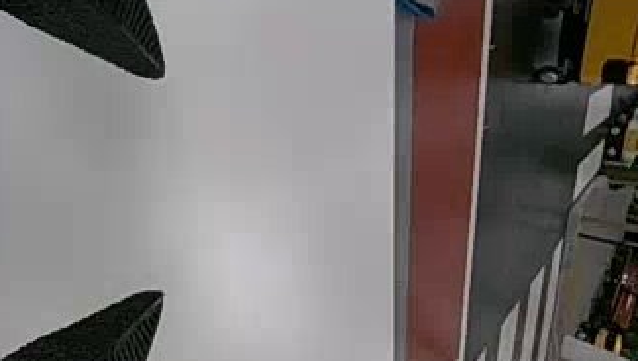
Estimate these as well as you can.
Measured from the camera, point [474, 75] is 2685 mm away.
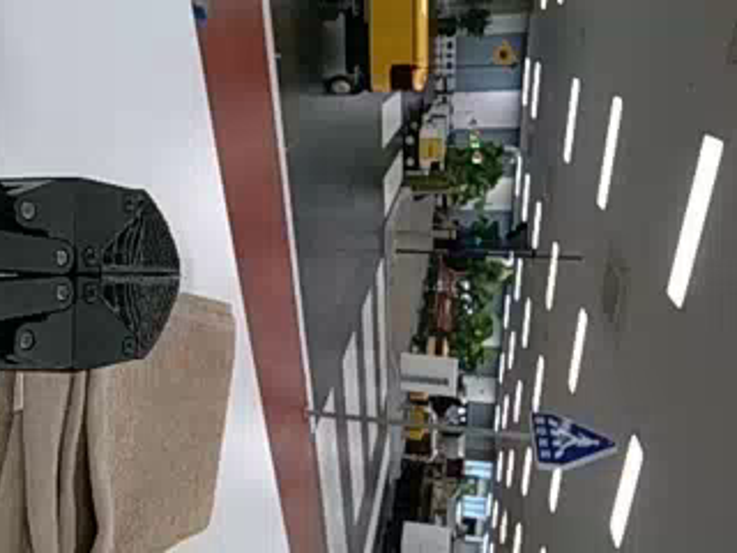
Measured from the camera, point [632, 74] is 5338 mm away.
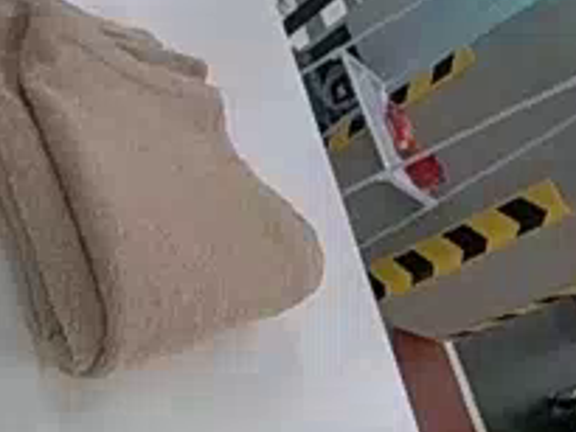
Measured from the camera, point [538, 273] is 2388 mm away.
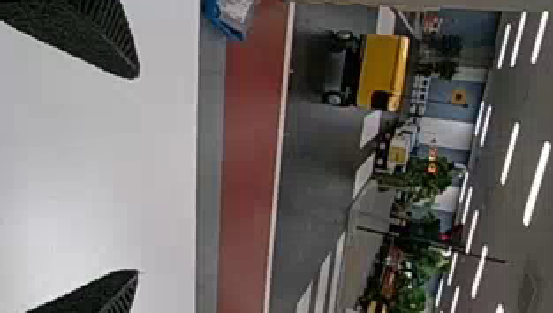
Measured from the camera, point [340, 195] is 5819 mm away.
